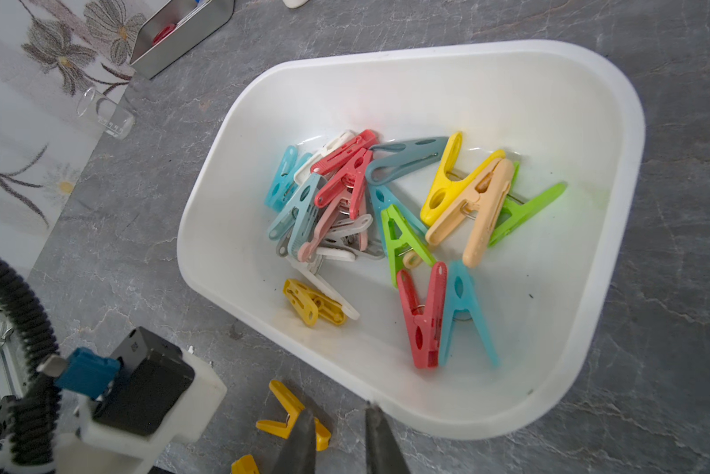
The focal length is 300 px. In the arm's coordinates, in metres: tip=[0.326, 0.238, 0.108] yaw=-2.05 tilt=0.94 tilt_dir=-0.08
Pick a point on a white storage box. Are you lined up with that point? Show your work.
White storage box: pixel (620, 114)
Spot straight below the gripper: (415, 408)
Error right in the picture ≈ 0.103 m
Error up in the picture ≈ 0.099 m
Picture right, in the arm's axes = (cos(yaw), sin(yaw)) = (cos(-2.05), sin(-2.05)) = (-0.461, -0.887)
Picture up, in the arm's axes = (-sin(yaw), cos(yaw)) = (0.887, -0.461)
Move = error right × picture right + error up × picture up = 0.103 × (-0.461, -0.887) + 0.099 × (0.887, -0.461) = (0.040, -0.137) m
Target = tip + move = (0.326, 0.238) + (0.040, -0.137) = (0.366, 0.101) m
Distance to move = √(0.040² + (-0.137)²) = 0.143 m
Lined up (within 0.02 m)? 0.143 ≥ 0.02, so no
